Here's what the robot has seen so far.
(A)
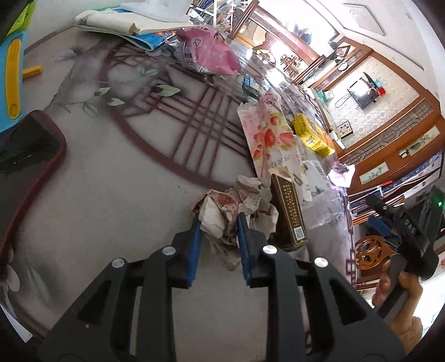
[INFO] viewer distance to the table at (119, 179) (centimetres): 13.0
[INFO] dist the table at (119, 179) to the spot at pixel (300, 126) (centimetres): 34.9
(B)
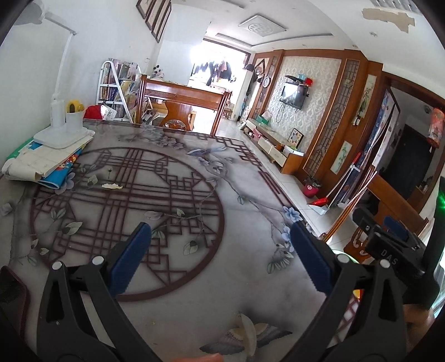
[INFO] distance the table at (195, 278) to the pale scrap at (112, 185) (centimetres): 25.2
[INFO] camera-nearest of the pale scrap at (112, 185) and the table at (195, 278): table
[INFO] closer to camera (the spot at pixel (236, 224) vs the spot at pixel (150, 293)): spot at pixel (150, 293)
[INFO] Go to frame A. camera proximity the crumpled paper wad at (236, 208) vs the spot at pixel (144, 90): crumpled paper wad at (236, 208)
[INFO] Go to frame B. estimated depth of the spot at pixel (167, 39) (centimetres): 253.2
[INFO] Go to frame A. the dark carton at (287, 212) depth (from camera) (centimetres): 14.9
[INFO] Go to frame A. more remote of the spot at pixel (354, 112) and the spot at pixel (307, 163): spot at pixel (354, 112)
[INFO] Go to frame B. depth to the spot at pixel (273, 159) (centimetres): 290.9
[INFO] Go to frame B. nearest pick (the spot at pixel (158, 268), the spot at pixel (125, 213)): spot at pixel (158, 268)
